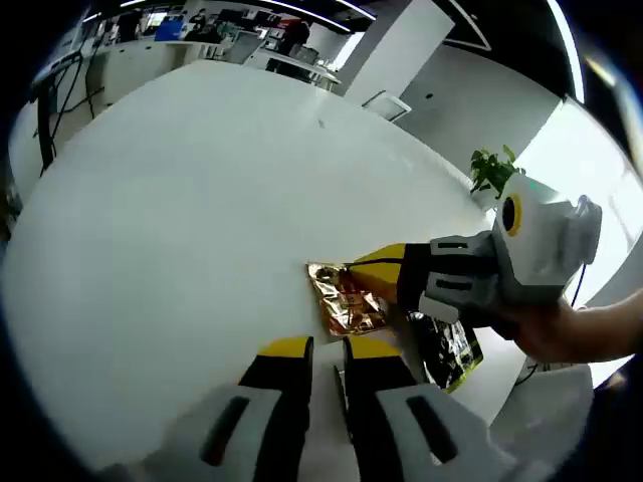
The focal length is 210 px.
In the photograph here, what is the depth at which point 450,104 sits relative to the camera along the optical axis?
214.8 centimetres

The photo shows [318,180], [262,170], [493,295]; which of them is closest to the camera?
[493,295]

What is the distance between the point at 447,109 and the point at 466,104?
0.320 meters

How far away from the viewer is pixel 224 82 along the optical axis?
0.386 m

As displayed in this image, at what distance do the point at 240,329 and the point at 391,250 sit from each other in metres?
0.133

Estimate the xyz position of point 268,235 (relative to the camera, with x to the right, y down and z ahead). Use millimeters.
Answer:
(-48, -4, 175)

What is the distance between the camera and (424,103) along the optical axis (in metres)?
2.497

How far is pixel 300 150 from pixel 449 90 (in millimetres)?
3305

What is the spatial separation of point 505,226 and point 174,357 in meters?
0.226

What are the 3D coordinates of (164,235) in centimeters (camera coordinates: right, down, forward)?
(-12.3, -0.4, 12.7)

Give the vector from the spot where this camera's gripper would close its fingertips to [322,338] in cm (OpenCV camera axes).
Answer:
(0.0, 1.9, 1.4)

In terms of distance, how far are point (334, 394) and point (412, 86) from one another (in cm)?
393.6

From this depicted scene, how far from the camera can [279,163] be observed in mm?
250

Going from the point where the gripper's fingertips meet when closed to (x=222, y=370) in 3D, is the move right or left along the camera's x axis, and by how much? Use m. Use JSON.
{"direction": "left", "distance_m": 0.058}

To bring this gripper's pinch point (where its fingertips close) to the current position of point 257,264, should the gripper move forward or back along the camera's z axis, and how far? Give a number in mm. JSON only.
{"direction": "forward", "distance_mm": 29}

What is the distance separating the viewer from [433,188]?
51.5cm

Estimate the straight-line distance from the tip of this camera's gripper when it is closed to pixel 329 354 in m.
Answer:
0.031

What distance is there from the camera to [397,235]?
0.871ft

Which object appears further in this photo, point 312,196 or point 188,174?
point 312,196

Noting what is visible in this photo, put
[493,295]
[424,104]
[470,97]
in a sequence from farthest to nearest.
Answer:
[424,104], [470,97], [493,295]

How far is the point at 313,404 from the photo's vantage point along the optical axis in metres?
0.105

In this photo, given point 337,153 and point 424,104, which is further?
point 424,104

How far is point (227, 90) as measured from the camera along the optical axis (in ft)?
1.157

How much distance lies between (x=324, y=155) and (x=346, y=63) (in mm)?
2987

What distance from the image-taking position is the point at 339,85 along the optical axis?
2320 mm

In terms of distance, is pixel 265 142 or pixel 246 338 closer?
pixel 246 338

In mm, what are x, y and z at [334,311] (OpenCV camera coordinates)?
(7, 54, 153)
